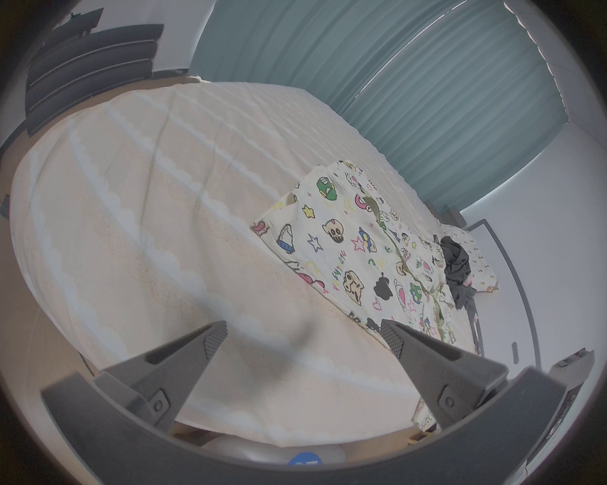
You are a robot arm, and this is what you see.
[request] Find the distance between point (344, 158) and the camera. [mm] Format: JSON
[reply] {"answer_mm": 477}
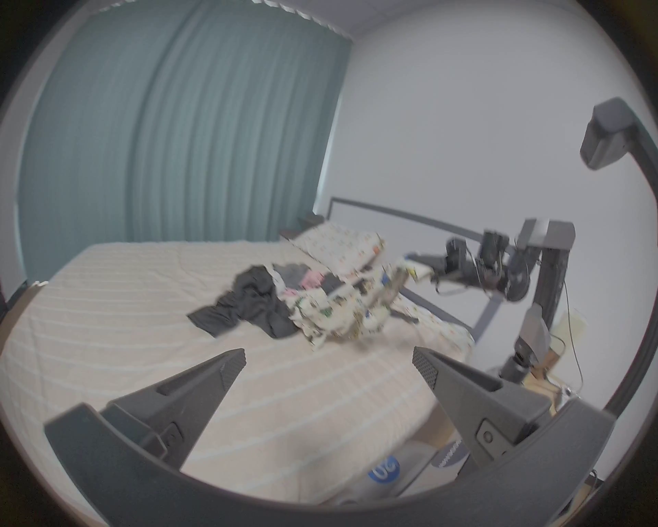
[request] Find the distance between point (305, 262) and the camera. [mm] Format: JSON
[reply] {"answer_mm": 1142}
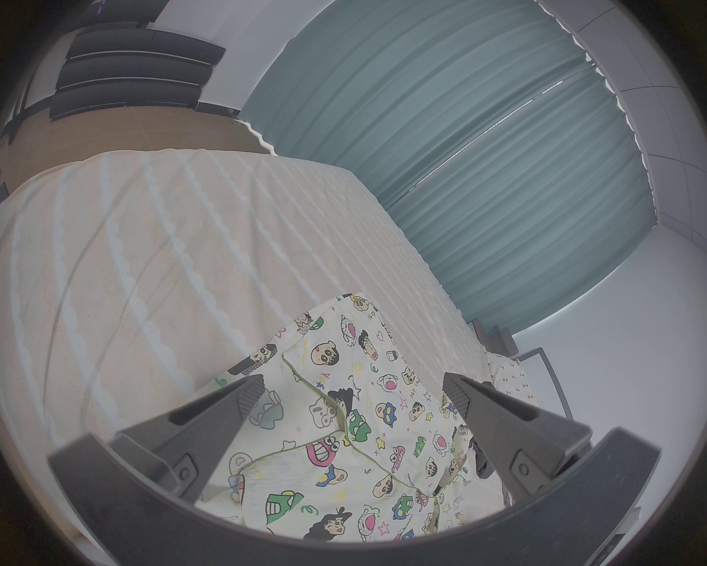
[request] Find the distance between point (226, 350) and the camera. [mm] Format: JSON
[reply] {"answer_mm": 183}
